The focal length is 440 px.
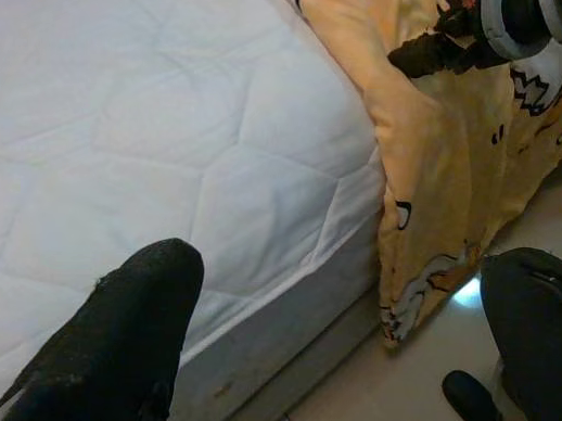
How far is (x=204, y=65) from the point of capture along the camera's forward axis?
0.393 meters

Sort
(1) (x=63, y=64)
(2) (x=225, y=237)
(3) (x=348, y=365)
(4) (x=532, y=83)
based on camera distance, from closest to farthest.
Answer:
(2) (x=225, y=237) < (1) (x=63, y=64) < (4) (x=532, y=83) < (3) (x=348, y=365)

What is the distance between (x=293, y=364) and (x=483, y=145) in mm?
350

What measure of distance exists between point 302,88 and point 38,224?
0.227m

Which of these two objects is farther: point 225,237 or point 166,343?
point 225,237

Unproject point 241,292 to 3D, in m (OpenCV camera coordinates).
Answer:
(-0.031, 0.066, 0.356)

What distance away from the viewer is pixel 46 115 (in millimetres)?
377

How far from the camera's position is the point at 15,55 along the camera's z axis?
422mm

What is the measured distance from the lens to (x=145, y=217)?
330mm

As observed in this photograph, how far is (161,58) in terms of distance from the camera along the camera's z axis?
401 mm

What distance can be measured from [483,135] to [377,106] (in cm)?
15.0

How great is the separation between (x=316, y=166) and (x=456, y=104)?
14.5 centimetres

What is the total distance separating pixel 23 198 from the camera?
0.335m

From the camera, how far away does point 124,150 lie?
353 mm

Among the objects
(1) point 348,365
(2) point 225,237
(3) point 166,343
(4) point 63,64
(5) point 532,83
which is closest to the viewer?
(3) point 166,343

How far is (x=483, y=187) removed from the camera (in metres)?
0.513

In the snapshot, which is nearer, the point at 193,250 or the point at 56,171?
the point at 193,250

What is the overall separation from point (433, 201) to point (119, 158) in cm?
29.5

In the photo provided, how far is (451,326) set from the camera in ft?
2.729

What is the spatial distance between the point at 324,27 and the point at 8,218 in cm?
28.8

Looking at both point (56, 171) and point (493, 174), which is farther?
point (493, 174)

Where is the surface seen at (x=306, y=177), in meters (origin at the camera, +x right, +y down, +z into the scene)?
(0.021, -0.026, 0.364)

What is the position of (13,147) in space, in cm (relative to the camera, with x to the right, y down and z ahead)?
(-20.8, -4.9, 36.1)
